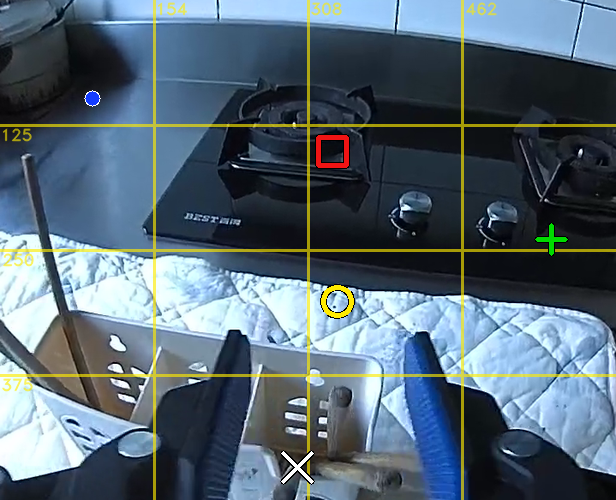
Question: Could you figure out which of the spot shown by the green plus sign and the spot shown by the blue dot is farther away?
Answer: The spot shown by the blue dot.

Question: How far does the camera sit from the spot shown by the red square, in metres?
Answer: 0.712 metres.

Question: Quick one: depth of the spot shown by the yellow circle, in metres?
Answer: 0.503 metres.

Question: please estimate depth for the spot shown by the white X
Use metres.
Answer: 0.261 metres.

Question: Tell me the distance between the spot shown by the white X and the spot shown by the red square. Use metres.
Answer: 0.516 metres.

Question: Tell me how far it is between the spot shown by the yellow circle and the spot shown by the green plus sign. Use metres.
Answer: 0.307 metres.

